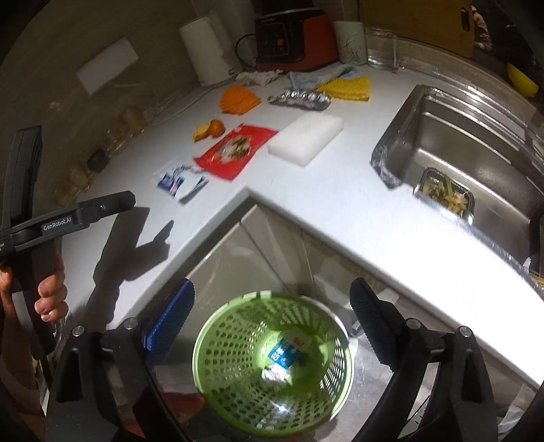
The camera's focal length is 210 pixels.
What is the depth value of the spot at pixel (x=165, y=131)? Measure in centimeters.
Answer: About 46.0 centimeters.
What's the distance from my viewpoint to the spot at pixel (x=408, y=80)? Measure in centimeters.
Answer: About 34.5 centimeters.
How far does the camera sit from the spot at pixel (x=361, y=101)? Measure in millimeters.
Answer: About 314 millimeters.
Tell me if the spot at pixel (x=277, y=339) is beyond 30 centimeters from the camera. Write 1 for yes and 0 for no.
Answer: 1
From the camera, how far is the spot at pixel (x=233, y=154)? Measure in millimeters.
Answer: About 290 millimeters.
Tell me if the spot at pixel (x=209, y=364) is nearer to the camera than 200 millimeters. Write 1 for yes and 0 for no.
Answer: 0
